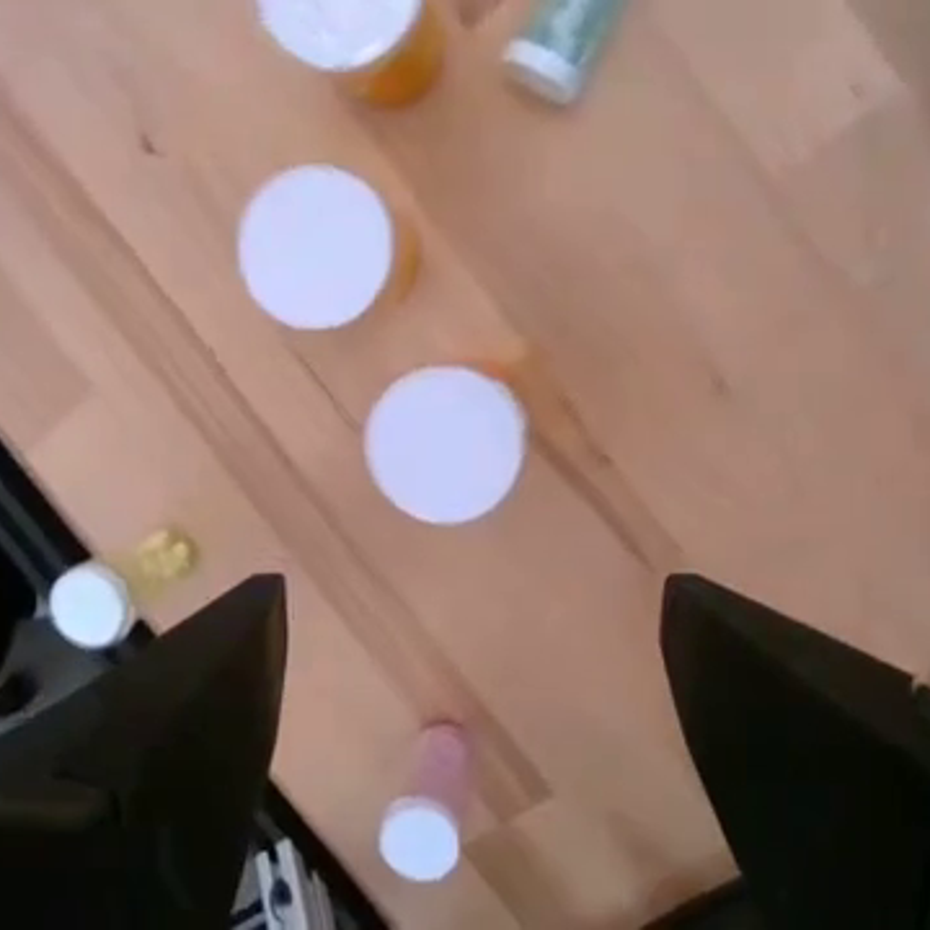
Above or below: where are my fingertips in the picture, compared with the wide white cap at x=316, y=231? below
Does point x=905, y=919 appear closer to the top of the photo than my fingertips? no
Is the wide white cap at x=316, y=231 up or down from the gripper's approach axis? up
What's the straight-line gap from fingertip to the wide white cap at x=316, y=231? 154 mm
